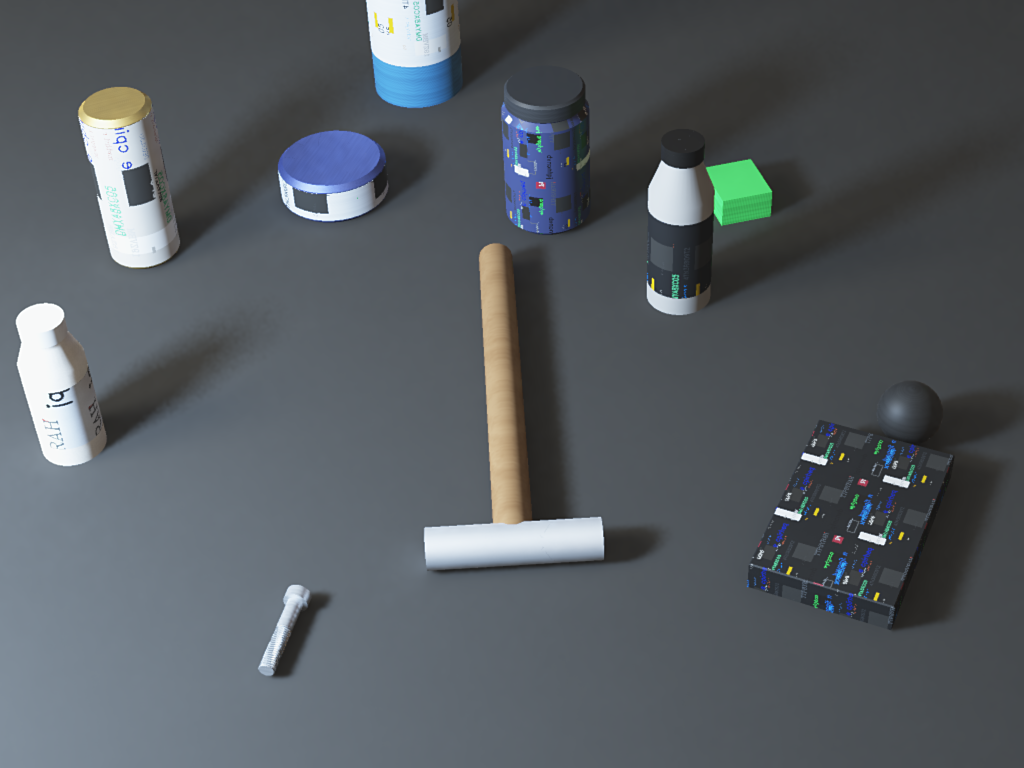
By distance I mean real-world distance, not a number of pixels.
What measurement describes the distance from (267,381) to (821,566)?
41.8 cm

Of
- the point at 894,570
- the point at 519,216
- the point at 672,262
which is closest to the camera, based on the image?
the point at 894,570

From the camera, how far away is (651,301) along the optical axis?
1.29m

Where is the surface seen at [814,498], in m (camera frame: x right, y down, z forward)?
(0.190, 0.072, 1.111)

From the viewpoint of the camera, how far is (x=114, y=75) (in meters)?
1.57

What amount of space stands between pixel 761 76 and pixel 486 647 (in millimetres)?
671

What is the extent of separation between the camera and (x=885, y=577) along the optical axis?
1.06m

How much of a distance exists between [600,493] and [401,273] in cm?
27.9

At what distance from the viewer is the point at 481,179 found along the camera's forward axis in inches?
56.12

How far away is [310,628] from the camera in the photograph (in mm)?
1075

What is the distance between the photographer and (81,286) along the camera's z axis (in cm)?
134.0

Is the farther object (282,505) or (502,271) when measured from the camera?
(502,271)

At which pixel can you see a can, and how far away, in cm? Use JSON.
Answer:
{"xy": [333, 176], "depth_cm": 137.5}

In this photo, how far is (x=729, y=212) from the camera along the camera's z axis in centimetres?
136.0

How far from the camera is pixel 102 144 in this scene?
50.18 inches

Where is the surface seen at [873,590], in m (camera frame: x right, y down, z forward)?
(0.215, 0.123, 1.052)

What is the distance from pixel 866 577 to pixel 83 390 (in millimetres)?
517

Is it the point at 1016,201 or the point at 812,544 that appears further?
the point at 1016,201

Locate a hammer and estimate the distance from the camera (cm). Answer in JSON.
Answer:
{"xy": [508, 455], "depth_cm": 114.5}
